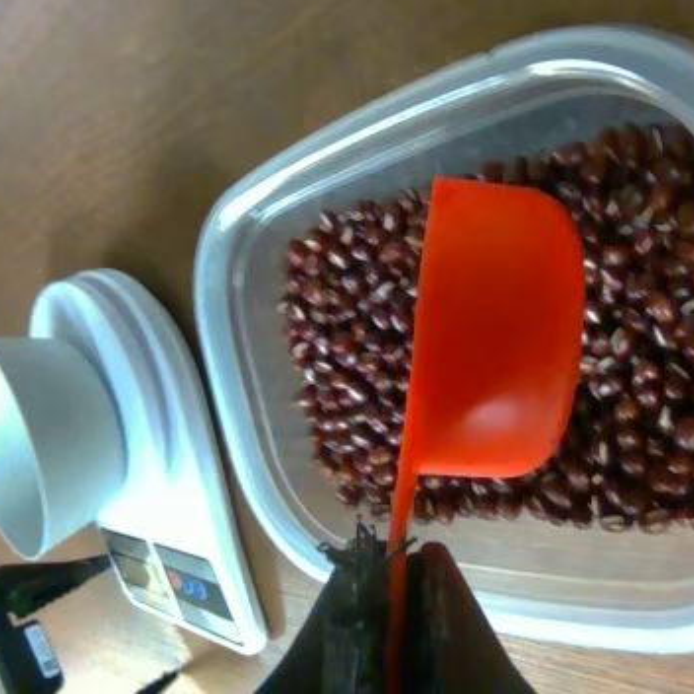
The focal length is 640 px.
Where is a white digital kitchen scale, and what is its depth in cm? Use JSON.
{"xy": [166, 523], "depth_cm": 35.8}
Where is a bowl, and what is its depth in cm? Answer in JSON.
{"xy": [635, 592], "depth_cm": 12.6}
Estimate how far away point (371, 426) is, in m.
0.19
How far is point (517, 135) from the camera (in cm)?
13.7
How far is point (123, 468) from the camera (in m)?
0.33
